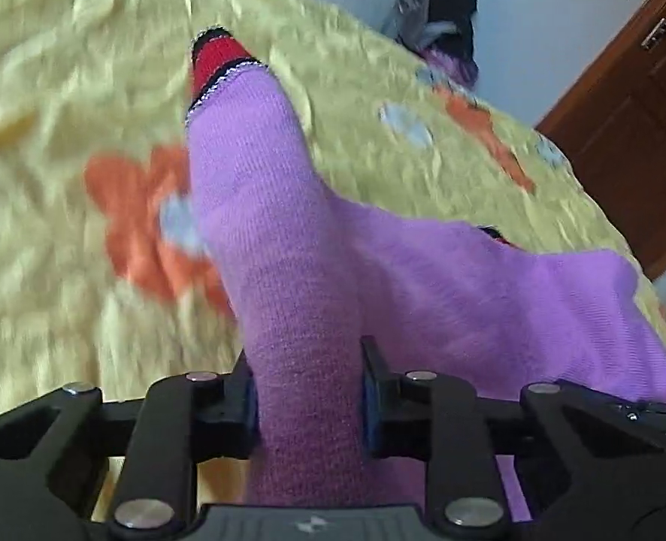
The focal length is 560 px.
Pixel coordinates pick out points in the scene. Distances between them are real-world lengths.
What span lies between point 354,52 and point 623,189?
1.931m

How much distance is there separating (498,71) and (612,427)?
6.724ft

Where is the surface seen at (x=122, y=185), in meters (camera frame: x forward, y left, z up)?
(0.222, 0.088, 0.034)

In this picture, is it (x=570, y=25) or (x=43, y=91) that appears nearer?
(x=43, y=91)

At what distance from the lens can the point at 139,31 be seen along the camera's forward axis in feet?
1.022

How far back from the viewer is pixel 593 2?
66.54 inches

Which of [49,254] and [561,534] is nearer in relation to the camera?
[561,534]

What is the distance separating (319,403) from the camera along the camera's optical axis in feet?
0.364

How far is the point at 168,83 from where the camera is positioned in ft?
0.967

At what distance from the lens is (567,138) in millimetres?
1969

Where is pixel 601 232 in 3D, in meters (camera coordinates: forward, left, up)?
(0.610, -0.317, 0.039)

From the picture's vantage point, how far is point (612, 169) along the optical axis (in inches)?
78.85

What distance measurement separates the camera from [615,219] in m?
2.104

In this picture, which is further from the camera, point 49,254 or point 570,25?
point 570,25

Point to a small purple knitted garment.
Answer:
(317, 240)

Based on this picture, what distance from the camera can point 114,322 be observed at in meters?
0.177

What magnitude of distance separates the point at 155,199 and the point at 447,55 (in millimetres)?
1619

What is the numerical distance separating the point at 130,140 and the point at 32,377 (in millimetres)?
134
